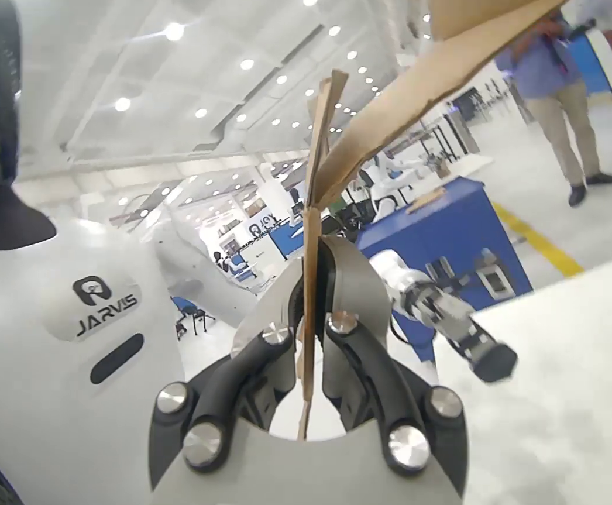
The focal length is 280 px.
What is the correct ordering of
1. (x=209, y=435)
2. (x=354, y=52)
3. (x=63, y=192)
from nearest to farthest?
1. (x=209, y=435)
2. (x=63, y=192)
3. (x=354, y=52)

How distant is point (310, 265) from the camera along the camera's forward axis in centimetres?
10.6

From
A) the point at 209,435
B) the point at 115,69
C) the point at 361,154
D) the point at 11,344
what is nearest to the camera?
the point at 209,435

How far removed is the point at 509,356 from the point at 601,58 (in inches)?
215.79

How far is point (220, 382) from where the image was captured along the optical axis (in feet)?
0.236

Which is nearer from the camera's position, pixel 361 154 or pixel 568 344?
pixel 361 154

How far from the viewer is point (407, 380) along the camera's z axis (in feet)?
0.252

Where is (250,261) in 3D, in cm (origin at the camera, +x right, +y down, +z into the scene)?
(-97.2, 14.5, 538.5)

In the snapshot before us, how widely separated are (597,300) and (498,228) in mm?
714

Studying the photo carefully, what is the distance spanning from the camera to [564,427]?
370 mm

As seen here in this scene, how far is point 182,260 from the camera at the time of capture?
502 mm

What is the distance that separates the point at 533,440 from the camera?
37.9 centimetres

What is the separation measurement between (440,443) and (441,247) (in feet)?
4.326

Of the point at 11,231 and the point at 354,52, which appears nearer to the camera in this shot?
the point at 11,231

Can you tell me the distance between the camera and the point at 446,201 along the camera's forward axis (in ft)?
4.125

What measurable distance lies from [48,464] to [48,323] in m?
0.129

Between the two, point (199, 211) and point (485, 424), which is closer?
point (485, 424)

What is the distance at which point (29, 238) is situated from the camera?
272mm

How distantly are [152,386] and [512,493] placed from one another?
1.557 feet

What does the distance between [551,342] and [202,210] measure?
6073 millimetres

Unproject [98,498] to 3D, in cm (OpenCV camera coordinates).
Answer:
(-21.3, 25.4, 26.2)

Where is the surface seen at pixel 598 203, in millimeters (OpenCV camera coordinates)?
(2160, -359, 1970)

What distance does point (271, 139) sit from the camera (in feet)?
20.527
